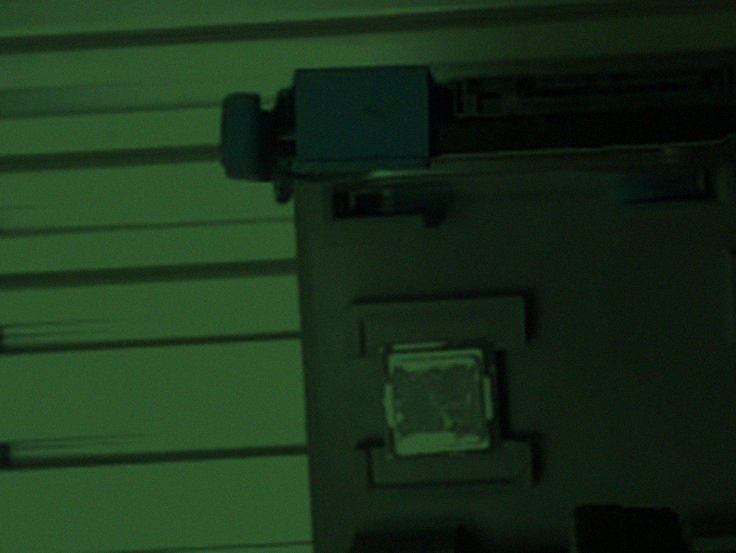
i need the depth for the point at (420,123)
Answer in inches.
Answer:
Depth: 8.6 inches.
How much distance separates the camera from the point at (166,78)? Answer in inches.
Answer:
The camera is 15.3 inches from the point at (166,78).
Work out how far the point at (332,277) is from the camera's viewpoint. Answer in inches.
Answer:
It's 14.8 inches away.
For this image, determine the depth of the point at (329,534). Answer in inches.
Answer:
Estimated at 15.2 inches.
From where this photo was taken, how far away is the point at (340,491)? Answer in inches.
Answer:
That's 15.0 inches.
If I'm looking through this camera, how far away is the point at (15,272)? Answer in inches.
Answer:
It's 15.9 inches away.
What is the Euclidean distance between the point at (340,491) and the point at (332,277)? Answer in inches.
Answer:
Estimated: 2.8 inches.
